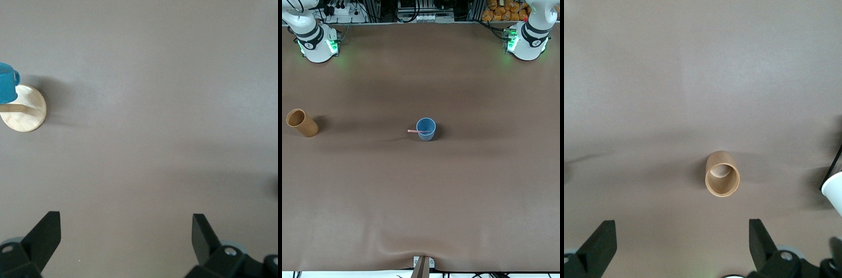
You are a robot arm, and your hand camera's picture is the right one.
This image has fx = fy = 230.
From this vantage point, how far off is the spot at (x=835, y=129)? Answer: 61.1 centimetres
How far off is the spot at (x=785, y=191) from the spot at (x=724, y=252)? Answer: 26.4 centimetres
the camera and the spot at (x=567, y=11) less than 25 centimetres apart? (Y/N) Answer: N
